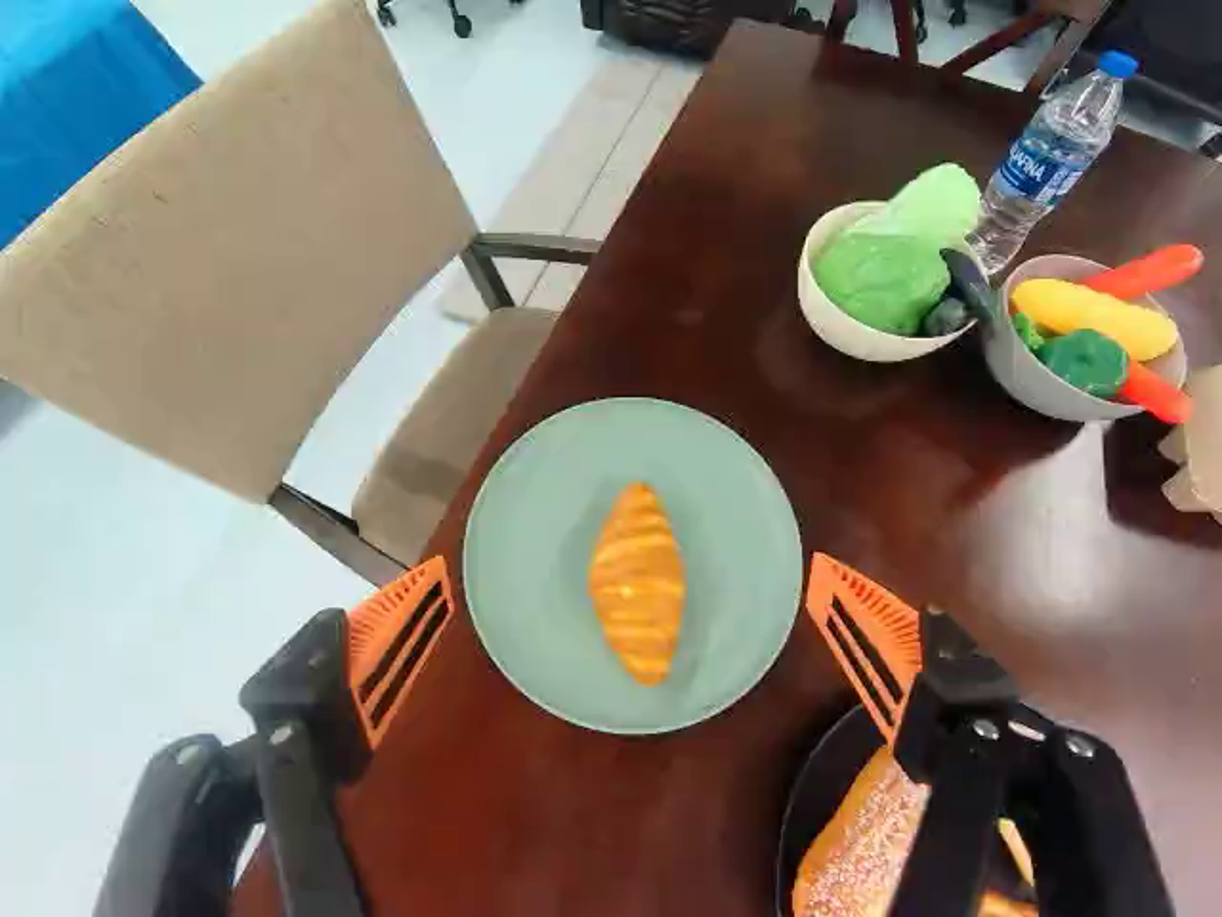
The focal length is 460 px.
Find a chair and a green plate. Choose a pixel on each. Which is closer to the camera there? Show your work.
Chair: at (210, 289), depth ≈ 43.9 cm
Green plate: at (524, 639), depth ≈ 33.3 cm
Depths: 33.3 < 43.9
Answer: green plate
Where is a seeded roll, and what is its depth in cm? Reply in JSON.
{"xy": [862, 839], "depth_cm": 25.1}
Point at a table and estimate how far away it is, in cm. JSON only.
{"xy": [757, 230], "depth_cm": 52.1}
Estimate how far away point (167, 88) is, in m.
1.001
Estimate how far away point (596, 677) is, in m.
0.323
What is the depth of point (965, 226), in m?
0.395
